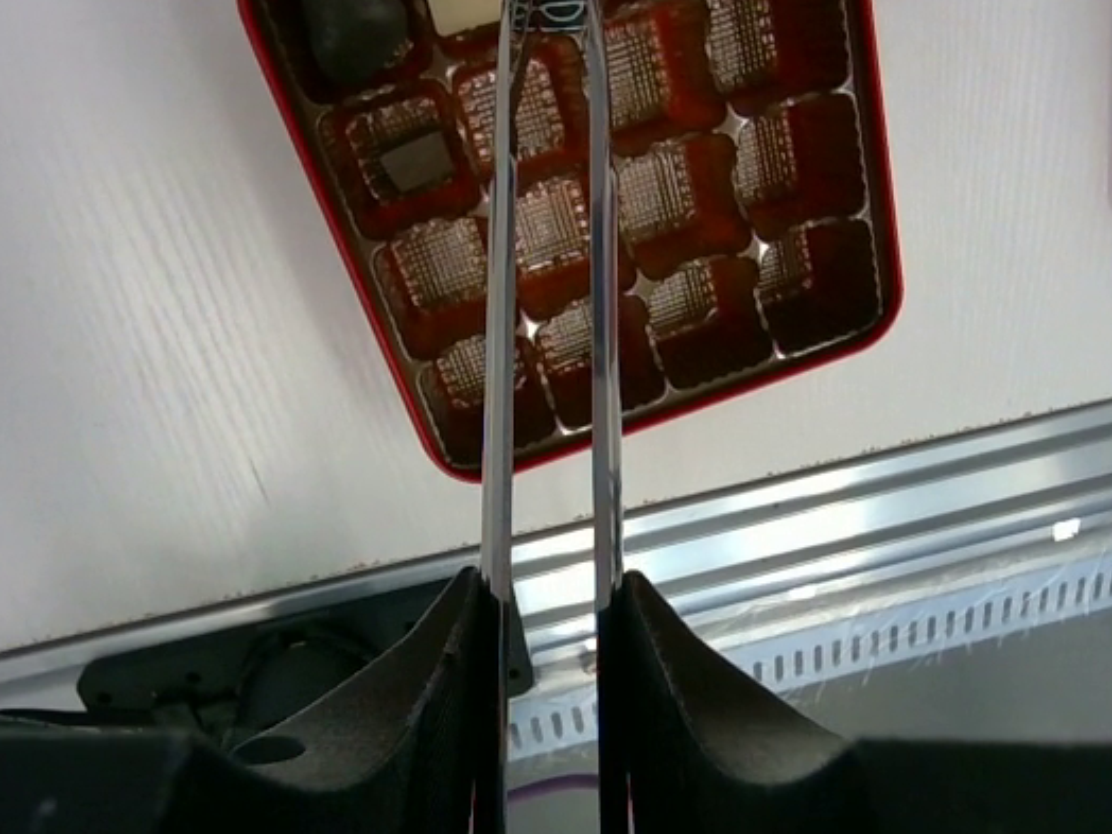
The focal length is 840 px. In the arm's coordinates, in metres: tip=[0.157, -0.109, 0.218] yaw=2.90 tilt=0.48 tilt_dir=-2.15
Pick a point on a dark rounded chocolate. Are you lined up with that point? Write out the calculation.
Dark rounded chocolate: at (351, 20)
Going straight down, the gripper lands at: (471, 337)
Offset right in the picture ≈ -0.034 m
Offset up in the picture ≈ 0.103 m
Picture right, in the arm's axes = (cos(yaw), sin(yaw)) = (cos(2.90), sin(2.90)) = (-0.971, 0.239)
Picture up, in the arm's axes = (-sin(yaw), cos(yaw)) = (-0.239, -0.971)
Move = offset right · picture right + offset up · picture up = -0.034 · (-0.971, 0.239) + 0.103 · (-0.239, -0.971) = (0.008, -0.108) m
Target = tip + move = (0.157, -0.109) + (0.008, -0.108) = (0.165, -0.217) m
Distance to move = √(0.008² + (-0.108)²) = 0.108 m
Lined up (within 0.02 m)? 0.108 ≥ 0.02, so no
